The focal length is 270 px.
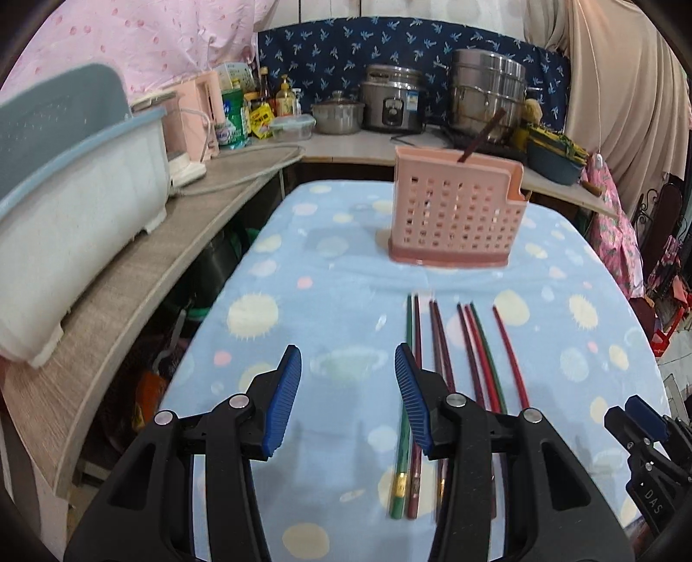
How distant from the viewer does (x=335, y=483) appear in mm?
163

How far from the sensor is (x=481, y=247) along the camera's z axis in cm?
33.0

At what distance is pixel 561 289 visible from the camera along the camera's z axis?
0.307 m

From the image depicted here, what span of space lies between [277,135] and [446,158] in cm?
62.4

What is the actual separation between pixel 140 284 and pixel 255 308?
5.78 inches

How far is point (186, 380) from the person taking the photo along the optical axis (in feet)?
0.740

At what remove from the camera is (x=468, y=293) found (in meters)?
0.310

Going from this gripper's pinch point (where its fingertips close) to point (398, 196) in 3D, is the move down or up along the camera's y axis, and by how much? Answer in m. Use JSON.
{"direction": "up", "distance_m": 0.135}

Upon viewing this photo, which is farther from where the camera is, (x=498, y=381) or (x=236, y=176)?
(x=236, y=176)

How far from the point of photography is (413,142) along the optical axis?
0.764m

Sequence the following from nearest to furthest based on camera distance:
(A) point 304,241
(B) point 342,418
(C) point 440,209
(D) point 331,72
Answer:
(B) point 342,418 → (C) point 440,209 → (A) point 304,241 → (D) point 331,72

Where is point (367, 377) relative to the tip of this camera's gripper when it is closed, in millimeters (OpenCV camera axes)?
(19, 55, 105)

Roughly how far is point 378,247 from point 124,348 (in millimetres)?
350

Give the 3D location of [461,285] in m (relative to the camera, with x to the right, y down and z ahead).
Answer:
(0.147, 0.007, 0.319)

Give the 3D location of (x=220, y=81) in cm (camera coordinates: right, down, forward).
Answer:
(-50.5, -79.6, 75.2)

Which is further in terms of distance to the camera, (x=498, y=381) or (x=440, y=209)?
(x=440, y=209)

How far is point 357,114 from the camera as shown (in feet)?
2.582

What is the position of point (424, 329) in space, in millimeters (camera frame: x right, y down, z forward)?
(82, 53, 274)

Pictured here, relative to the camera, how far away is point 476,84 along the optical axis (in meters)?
0.585

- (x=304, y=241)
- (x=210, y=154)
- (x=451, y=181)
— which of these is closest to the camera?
(x=451, y=181)

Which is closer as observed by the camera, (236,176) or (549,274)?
(549,274)

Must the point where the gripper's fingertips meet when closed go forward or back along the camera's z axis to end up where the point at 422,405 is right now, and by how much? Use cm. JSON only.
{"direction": "back", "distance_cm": 5.3}

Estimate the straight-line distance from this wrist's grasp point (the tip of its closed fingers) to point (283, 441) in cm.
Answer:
12.8

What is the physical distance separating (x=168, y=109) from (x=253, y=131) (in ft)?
1.515

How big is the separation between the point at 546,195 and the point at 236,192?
2.707 ft

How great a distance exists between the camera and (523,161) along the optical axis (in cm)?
71.6

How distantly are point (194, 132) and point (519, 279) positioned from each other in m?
0.751
